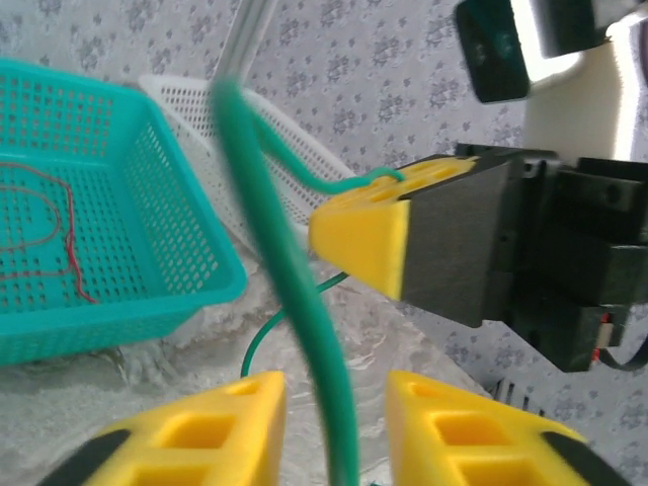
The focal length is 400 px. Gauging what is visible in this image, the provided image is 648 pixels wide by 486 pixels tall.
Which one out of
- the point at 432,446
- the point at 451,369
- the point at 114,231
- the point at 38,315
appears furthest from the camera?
the point at 451,369

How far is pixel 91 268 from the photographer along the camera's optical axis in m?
0.410

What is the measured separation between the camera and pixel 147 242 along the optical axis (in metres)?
0.464

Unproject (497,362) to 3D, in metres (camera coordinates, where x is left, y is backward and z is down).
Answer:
(-0.281, -0.659, 0.199)

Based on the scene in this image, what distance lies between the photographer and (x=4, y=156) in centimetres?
45.6

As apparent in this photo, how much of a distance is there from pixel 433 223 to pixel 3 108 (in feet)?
1.714

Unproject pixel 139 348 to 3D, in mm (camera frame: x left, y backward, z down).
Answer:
(181, -376, 100)

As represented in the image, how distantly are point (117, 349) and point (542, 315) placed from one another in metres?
0.360

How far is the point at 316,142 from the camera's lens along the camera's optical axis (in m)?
0.711

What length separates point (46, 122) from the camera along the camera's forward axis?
468mm

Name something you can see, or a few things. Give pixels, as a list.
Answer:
- thin red cable (70, 244)
- thin green cable (305, 305)

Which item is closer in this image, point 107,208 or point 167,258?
point 167,258

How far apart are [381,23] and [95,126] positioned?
1.438 feet

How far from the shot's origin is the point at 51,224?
1.385ft

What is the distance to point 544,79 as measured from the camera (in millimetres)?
136

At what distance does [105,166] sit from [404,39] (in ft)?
1.541

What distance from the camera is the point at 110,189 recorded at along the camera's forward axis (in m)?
0.508

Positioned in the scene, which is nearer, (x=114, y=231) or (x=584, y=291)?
(x=584, y=291)
